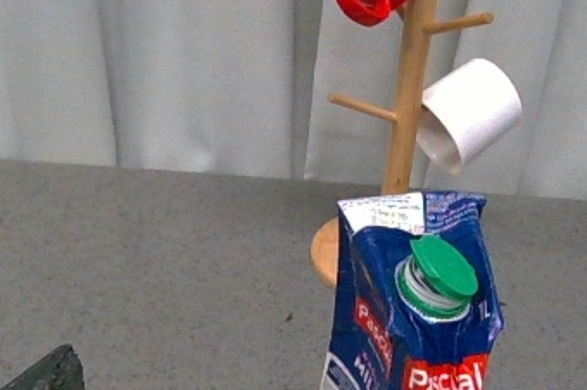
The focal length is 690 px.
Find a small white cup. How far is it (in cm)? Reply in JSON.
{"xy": [472, 106], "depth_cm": 51.6}
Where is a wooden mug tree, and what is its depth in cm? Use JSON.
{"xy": [418, 12], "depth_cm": 46.8}
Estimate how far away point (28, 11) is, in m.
0.634
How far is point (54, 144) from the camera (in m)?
0.711
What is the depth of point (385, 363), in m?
0.281
